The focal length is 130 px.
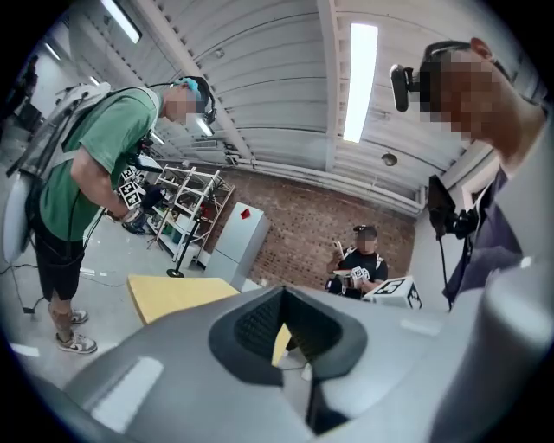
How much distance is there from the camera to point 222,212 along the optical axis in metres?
2.871

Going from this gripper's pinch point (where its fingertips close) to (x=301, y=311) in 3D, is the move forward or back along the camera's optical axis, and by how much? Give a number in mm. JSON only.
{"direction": "back", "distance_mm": 24}

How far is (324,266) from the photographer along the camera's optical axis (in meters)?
2.043

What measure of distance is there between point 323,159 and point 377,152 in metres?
0.984

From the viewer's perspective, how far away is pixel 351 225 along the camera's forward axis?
2.141 m

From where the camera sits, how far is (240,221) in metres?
1.953

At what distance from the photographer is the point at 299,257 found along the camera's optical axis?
7.186 ft

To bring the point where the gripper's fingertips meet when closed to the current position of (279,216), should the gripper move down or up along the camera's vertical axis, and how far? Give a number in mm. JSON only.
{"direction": "up", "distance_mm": 154}

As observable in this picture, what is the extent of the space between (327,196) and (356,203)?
21.91 inches

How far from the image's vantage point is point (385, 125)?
3.726 ft

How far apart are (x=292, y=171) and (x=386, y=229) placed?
2060 mm

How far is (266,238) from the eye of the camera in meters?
2.438

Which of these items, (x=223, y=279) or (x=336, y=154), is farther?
(x=336, y=154)

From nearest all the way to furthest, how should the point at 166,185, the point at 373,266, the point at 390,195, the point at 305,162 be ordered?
the point at 373,266 → the point at 390,195 → the point at 305,162 → the point at 166,185

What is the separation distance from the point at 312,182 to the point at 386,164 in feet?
4.501

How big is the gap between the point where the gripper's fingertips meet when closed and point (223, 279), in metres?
1.995

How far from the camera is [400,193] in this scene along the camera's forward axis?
79.14 inches

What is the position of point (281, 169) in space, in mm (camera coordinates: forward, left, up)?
(2502, -31, 1057)

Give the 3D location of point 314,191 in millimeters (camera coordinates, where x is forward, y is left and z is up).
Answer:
(2509, -682, 602)

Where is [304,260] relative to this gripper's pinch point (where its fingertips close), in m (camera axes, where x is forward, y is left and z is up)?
(2.041, -0.400, -0.610)

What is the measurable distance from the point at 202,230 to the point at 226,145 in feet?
7.183

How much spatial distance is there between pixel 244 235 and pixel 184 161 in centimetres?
323.6

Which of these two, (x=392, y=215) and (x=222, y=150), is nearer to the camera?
(x=392, y=215)

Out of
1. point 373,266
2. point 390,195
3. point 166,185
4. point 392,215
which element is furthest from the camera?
point 166,185

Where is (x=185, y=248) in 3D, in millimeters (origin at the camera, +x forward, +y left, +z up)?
(1724, 1443, -411)

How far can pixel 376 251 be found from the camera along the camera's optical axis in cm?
190.1

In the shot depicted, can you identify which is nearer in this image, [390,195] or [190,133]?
[390,195]
